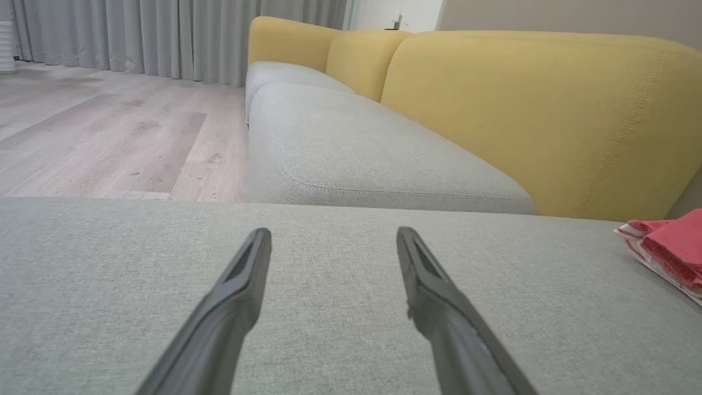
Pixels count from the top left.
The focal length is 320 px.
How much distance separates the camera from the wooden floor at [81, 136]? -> 130.8 cm
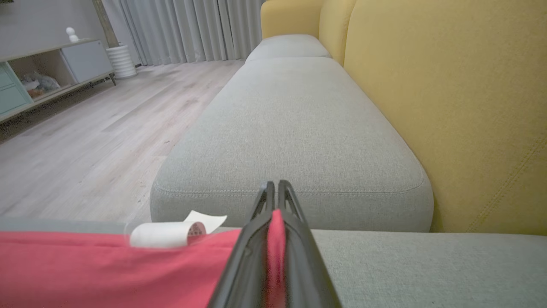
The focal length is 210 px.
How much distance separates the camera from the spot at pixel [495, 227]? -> 31.6 cm
